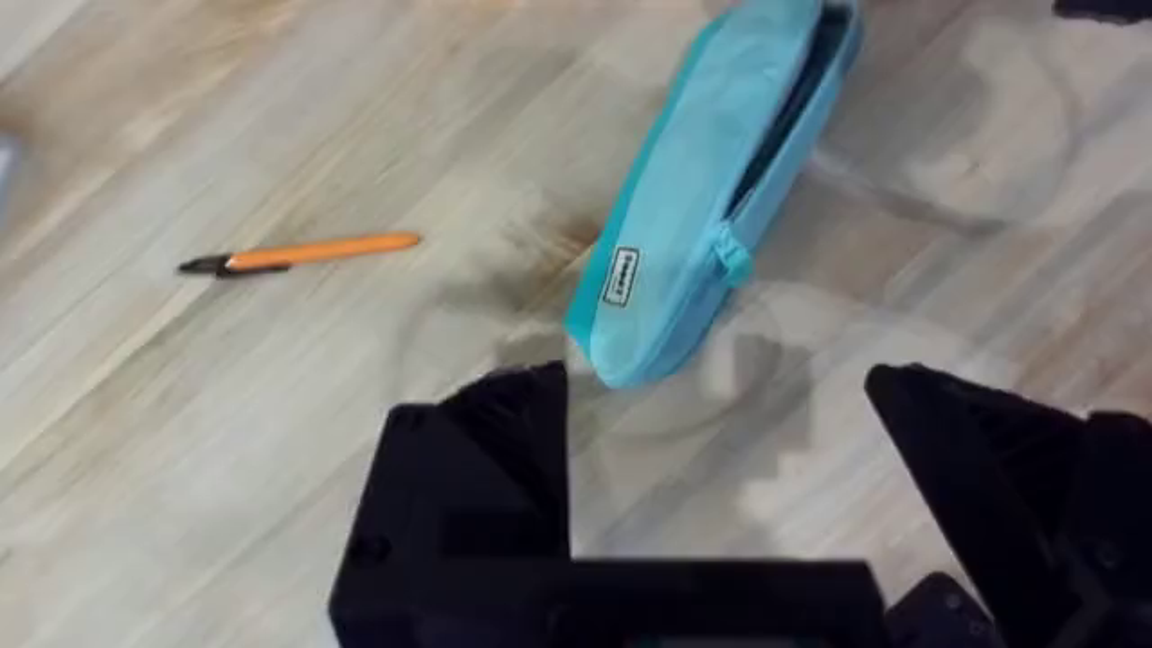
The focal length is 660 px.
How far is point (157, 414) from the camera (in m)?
0.403
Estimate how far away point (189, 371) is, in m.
0.403
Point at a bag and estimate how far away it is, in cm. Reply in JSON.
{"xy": [733, 134], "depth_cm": 31.1}
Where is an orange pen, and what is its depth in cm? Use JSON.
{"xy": [242, 263], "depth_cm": 39.4}
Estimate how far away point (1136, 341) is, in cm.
40.0
